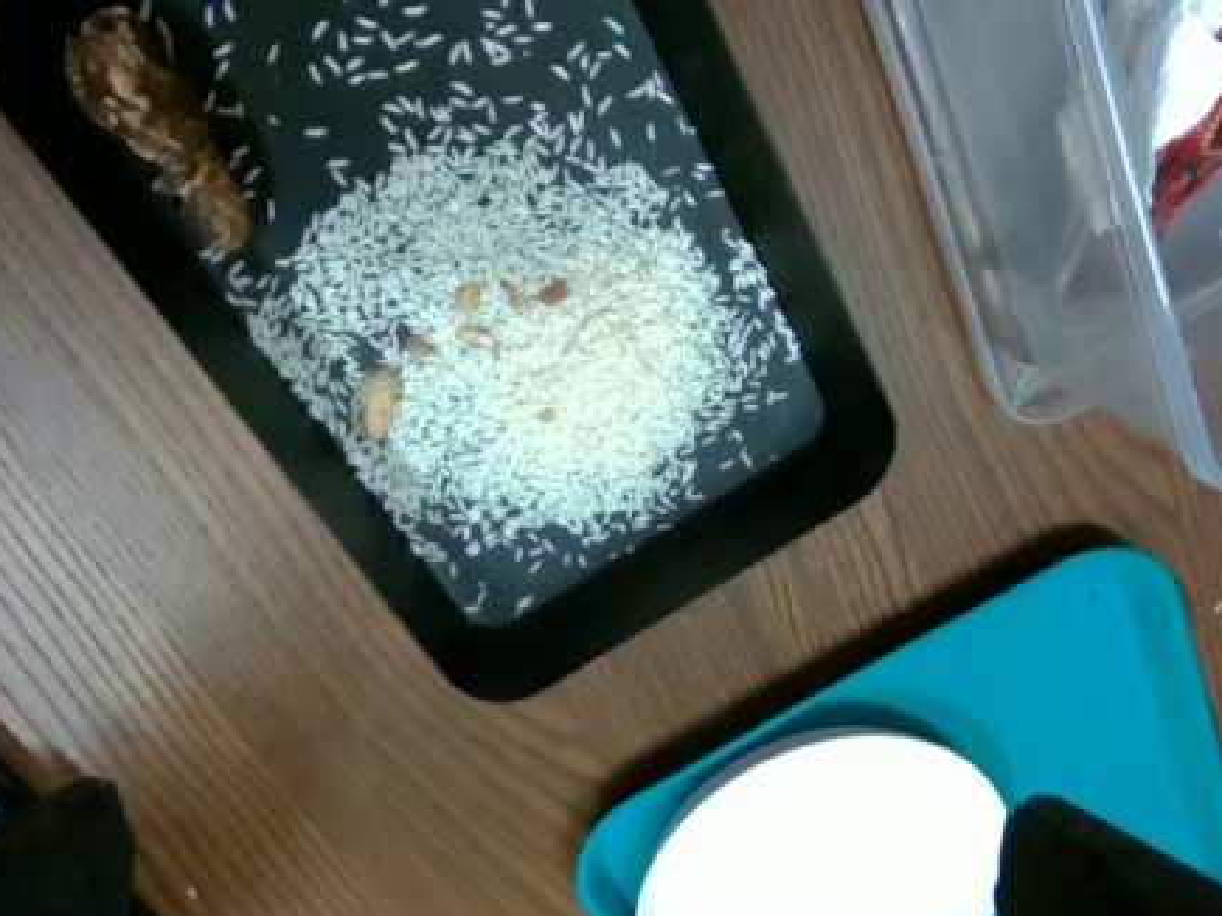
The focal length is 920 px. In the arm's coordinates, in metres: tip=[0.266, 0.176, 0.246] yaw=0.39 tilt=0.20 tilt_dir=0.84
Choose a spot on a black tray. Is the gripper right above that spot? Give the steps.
Black tray: at (501, 661)
Going straight down, the gripper lands at: (446, 353)
Offset right in the picture ~ 0.017 m
Offset up in the picture ~ -0.123 m
Picture right, in the arm's axes = (cos(yaw), sin(yaw)) = (cos(0.39), sin(0.39)) = (0.925, 0.380)
Picture up, in the arm's axes = (-sin(yaw), cos(yaw)) = (-0.380, 0.925)
Move = offset right * picture right + offset up * picture up = 0.017 * (0.925, 0.380) + (-0.123) * (-0.380, 0.925) = (0.062, -0.107) m
New position = tip + move = (0.266, 0.176) + (0.062, -0.107) = (0.328, 0.069) m
Length of the move = sqrt(0.062**2 + (-0.107)**2) = 0.124 m
Lined up (within 0.02 m)? 0.124 >= 0.02, so no
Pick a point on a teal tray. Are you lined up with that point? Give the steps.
Teal tray: at (1052, 684)
Going straight down, the gripper lands at: (446, 353)
Offset right in the picture ~ 0.279 m
Offset up in the picture ~ -0.165 m
Picture right, in the arm's axes = (cos(yaw), sin(yaw)) = (cos(0.39), sin(0.39)) = (0.925, 0.380)
Picture up, in the arm's axes = (-sin(yaw), cos(yaw)) = (-0.380, 0.925)
Move = offset right * picture right + offset up * picture up = 0.279 * (0.925, 0.380) + (-0.165) * (-0.380, 0.925) = (0.321, -0.047) m
New position = tip + move = (0.266, 0.176) + (0.321, -0.047) = (0.587, 0.129) m
Length of the move = sqrt(0.321**2 + (-0.047)**2) = 0.324 m
Lined up (within 0.02 m)? 0.324 >= 0.02, so no
